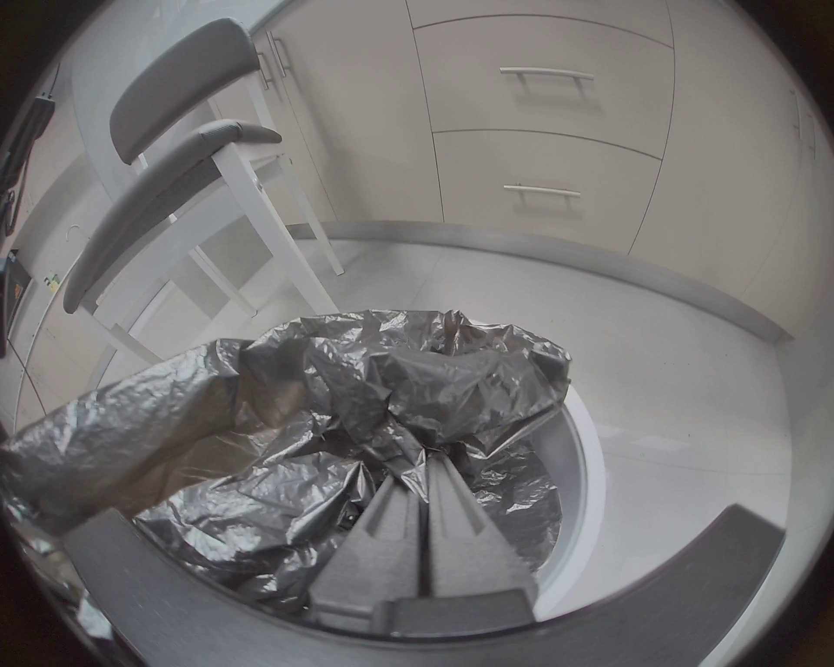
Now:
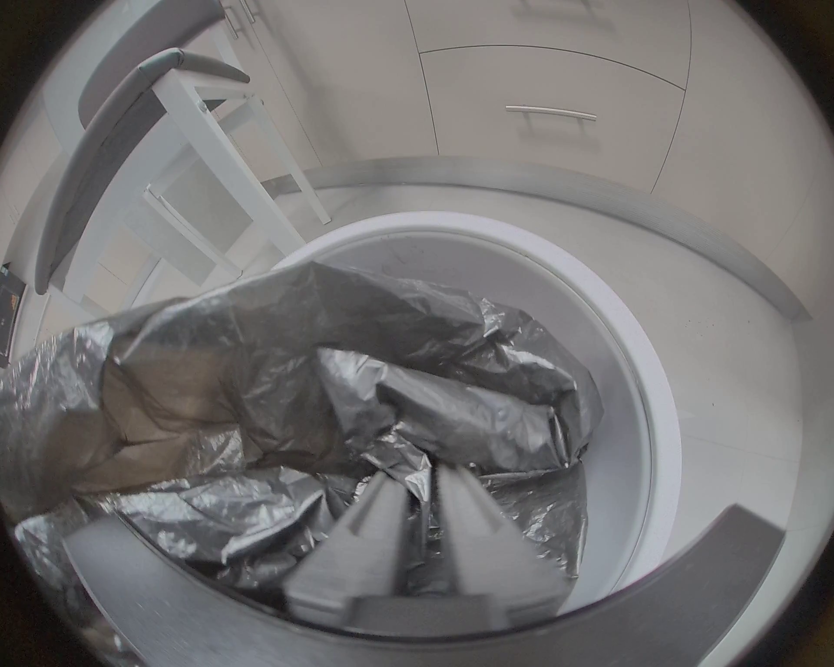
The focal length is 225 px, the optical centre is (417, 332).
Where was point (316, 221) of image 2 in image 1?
[331, 271]
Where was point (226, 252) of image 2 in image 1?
[240, 289]
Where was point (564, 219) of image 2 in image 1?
[552, 280]
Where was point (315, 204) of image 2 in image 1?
[330, 255]
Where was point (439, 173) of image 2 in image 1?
[443, 235]
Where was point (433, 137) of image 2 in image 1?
[440, 207]
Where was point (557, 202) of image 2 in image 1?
[546, 263]
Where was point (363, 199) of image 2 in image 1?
[374, 254]
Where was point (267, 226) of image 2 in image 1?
[306, 292]
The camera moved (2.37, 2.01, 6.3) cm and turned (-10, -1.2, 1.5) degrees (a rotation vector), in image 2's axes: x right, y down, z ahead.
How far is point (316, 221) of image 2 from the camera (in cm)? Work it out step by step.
Same point in image 1: (331, 271)
Lens distortion: too large to triangulate
Estimated depth ≈ 60.4 cm
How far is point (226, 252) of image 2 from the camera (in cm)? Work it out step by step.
Same point in image 1: (240, 289)
Lens distortion: too large to triangulate
Estimated depth ≈ 70.3 cm
